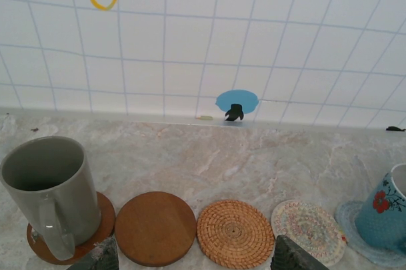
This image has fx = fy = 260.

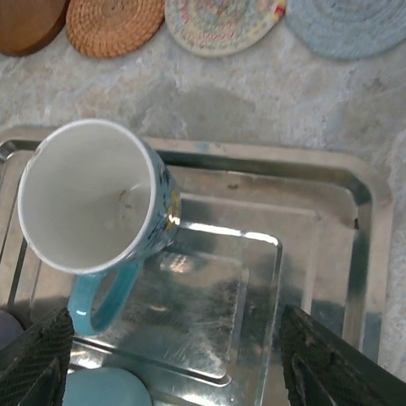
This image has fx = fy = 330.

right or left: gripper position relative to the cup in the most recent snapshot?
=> right
